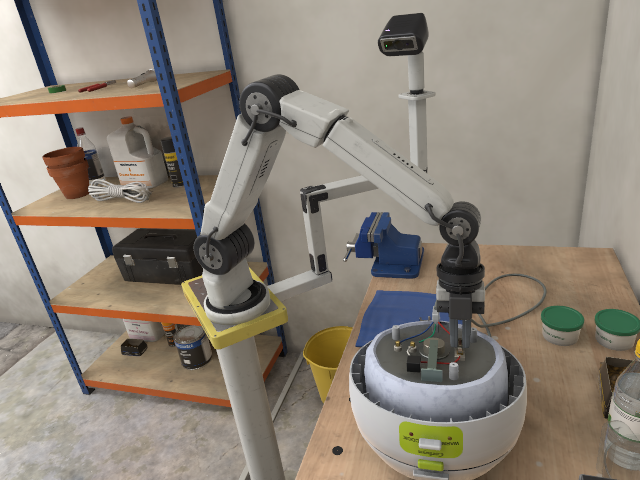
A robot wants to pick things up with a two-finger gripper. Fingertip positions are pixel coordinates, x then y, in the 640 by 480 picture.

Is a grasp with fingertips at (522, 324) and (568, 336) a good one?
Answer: No

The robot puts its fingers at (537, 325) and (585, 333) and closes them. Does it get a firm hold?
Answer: Yes

